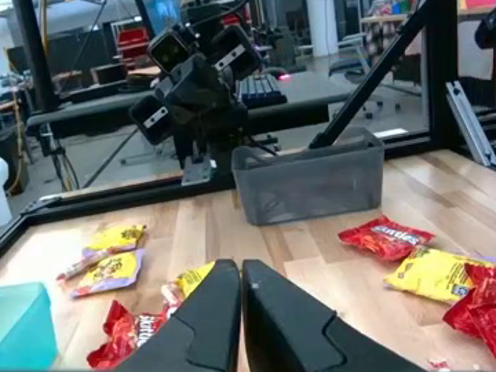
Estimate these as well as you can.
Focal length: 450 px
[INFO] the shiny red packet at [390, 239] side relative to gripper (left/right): right
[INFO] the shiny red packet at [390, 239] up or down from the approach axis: down
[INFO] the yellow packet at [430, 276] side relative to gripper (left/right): right
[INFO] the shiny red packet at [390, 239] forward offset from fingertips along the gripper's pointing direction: 34cm
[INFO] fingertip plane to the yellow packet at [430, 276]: 25cm
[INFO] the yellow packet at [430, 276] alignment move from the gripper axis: 19cm right, 14cm down
